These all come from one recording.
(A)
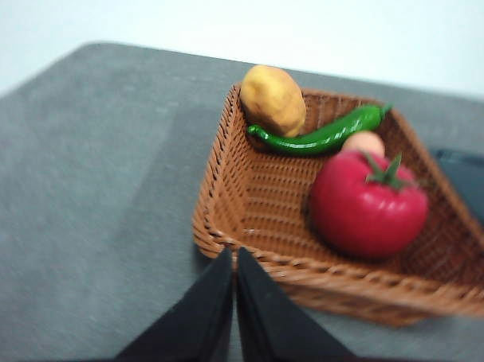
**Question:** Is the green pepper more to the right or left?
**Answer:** Right

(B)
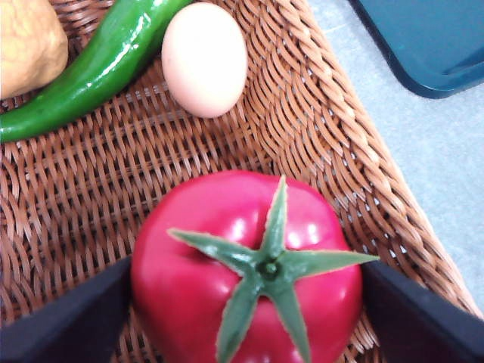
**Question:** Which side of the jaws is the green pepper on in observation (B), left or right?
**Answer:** Left

